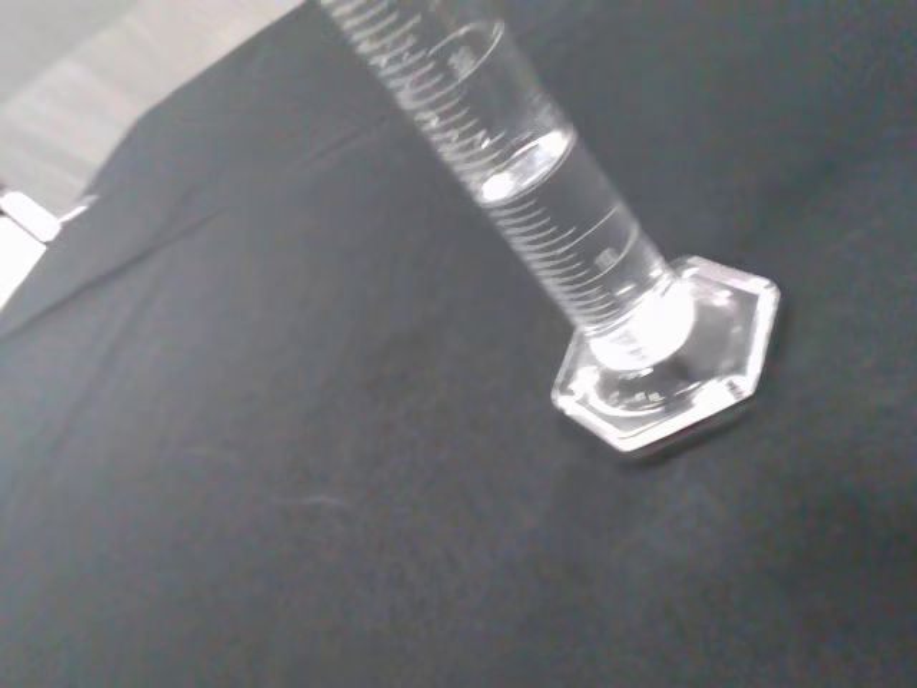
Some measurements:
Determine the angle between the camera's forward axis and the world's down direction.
57°
